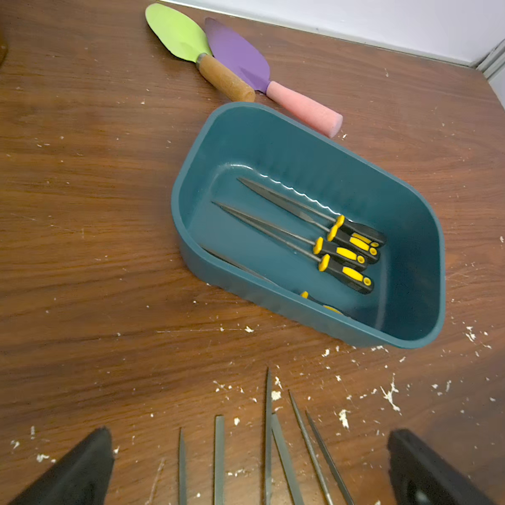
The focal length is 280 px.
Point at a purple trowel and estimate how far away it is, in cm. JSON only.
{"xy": [236, 53], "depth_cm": 37.1}
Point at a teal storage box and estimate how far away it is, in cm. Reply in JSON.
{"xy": [253, 144], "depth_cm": 28.2}
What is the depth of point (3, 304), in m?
0.210
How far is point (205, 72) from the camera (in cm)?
33.8
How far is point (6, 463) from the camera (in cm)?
18.1
